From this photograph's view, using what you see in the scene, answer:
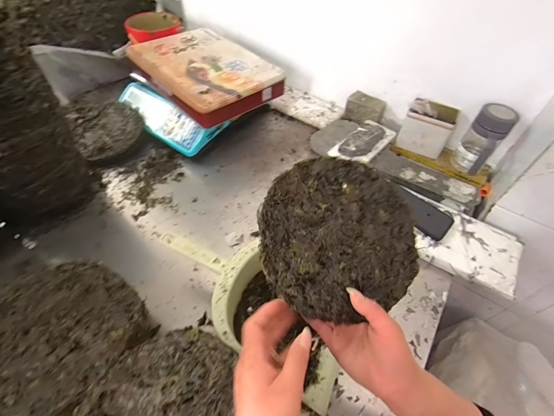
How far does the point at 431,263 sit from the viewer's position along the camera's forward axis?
59.7 centimetres

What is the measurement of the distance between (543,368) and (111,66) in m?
1.464

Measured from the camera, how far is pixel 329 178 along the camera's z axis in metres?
0.357

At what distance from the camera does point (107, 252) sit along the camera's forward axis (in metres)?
0.596

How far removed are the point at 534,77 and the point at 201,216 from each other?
0.849 meters

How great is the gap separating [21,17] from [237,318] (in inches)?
45.82

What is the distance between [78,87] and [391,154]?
1045 millimetres

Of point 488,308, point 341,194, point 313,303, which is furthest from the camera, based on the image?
point 488,308

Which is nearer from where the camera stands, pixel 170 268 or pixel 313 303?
pixel 313 303

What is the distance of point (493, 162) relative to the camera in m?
0.758

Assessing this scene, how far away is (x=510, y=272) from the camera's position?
0.566 m

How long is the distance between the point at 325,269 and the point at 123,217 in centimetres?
52.3

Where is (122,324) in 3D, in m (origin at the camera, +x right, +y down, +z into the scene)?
(-0.211, 0.159, 0.406)

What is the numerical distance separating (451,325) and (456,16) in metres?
0.914

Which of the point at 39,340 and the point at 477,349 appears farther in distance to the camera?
the point at 477,349

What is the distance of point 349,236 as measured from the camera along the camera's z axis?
0.339m

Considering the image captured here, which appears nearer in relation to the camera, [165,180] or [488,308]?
[165,180]

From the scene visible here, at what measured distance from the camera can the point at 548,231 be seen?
1.962 feet

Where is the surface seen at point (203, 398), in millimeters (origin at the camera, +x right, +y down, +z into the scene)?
(-82, 213, 333)

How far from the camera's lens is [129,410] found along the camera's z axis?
1.084 ft

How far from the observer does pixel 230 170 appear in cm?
76.5

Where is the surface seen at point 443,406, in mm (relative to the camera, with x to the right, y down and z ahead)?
(170, 202, 295)

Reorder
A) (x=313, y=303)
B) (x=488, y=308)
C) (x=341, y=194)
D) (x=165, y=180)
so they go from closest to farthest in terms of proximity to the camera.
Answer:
1. (x=313, y=303)
2. (x=341, y=194)
3. (x=165, y=180)
4. (x=488, y=308)
